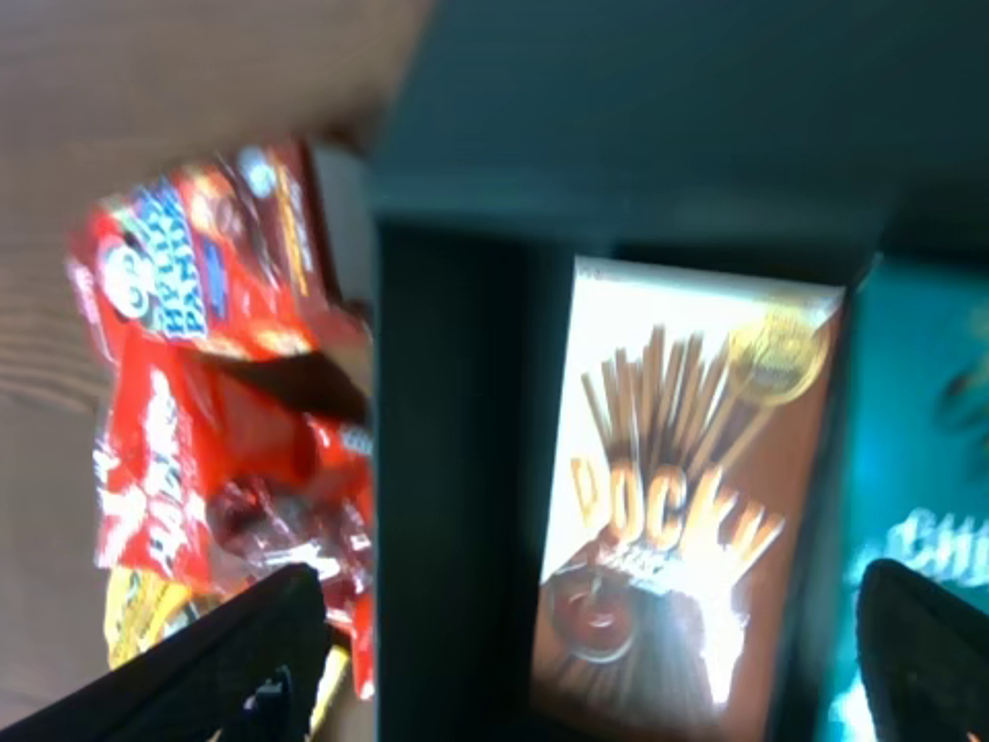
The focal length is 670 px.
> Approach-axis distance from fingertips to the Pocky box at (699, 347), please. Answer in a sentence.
Measured along the approach axis, the fingertips are short of the Pocky box at (699, 347) by 9.9 centimetres.
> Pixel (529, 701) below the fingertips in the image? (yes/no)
Yes.
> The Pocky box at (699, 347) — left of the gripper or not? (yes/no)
no
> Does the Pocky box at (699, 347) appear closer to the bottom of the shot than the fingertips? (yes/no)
No.
